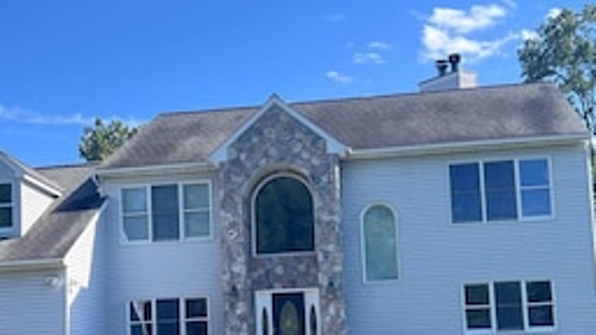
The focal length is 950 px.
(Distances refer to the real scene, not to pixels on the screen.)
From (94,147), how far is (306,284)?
74.5 ft

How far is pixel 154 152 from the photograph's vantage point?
2242 cm

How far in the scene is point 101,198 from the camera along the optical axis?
71.8ft

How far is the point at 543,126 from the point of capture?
21027 mm

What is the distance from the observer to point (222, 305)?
68.5ft

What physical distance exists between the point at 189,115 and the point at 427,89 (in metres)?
6.30

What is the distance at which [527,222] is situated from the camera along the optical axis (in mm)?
20593

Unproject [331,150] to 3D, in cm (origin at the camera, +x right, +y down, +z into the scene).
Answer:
(72, -36, 2071)

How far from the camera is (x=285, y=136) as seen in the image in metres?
21.0

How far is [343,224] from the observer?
21.1 meters

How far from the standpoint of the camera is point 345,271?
68.5ft

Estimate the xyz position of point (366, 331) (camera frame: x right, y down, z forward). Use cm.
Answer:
(149, 361, 2065)

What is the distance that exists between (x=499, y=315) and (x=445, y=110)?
5075mm

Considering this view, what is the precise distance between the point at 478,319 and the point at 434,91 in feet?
20.8

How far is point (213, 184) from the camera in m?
21.7

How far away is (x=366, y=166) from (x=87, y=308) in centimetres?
696

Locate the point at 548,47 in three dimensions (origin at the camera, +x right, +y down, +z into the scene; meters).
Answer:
(10.28, -4.90, 40.15)

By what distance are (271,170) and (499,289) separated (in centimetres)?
560
